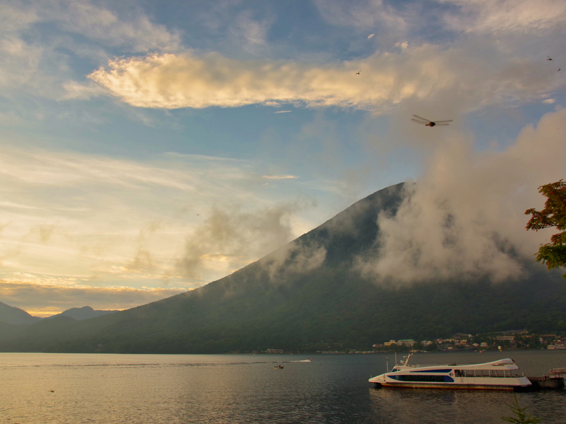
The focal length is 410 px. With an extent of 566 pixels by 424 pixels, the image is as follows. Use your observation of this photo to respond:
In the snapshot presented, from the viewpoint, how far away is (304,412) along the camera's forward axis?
58503 mm

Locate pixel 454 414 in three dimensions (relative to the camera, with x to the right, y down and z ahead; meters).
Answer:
(23.37, 27.58, 55.84)

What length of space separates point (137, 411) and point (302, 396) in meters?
29.3

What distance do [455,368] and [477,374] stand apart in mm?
3976

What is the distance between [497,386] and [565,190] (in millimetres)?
61186

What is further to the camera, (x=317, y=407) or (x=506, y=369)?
(x=506, y=369)

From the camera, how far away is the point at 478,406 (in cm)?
6194

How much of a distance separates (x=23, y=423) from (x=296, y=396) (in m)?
43.4

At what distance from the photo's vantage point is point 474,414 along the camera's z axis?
182 feet

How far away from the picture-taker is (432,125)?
2808cm

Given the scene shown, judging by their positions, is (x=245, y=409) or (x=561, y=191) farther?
(x=245, y=409)

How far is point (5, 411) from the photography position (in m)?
64.1

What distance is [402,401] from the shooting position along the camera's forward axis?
67.0 meters

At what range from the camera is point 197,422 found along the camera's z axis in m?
53.9

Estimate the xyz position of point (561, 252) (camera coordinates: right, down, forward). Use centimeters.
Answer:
(1886, 275, 2775)

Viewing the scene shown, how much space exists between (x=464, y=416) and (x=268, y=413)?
2640cm

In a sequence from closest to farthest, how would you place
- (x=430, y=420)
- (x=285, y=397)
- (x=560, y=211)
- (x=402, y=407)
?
(x=560, y=211) < (x=430, y=420) < (x=402, y=407) < (x=285, y=397)

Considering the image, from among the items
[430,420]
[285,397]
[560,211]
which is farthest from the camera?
[285,397]

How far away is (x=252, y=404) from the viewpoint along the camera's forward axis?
67.7 m

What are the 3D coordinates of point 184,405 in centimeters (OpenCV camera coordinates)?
(-1642, 3226, 6802)

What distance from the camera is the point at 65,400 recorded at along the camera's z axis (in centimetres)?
7557

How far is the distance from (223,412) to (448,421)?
3114 centimetres

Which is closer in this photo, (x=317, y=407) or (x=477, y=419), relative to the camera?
(x=477, y=419)
